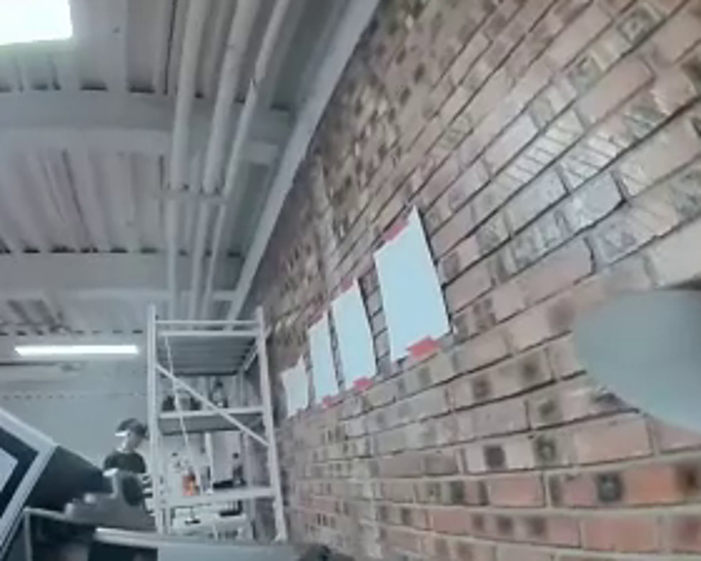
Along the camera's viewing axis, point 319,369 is 129 centimeters out.
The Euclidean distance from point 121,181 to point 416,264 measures 219 centimeters.
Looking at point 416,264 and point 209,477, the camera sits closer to point 416,264.
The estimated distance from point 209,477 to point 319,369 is 93 centimeters.
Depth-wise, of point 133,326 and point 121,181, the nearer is point 121,181.
